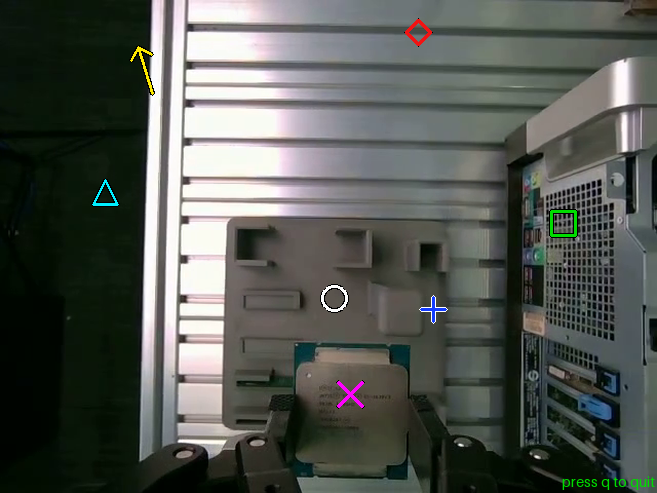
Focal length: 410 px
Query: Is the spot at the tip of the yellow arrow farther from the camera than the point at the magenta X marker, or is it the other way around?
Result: spot at the tip of the yellow arrow
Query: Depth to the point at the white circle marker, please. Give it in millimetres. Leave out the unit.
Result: 403
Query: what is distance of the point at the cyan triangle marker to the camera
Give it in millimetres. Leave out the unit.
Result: 1234
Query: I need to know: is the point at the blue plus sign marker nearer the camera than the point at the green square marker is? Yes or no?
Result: no
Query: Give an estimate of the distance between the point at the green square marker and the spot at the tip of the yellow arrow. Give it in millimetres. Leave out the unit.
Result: 1339
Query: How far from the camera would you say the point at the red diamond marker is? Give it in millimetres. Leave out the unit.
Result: 418
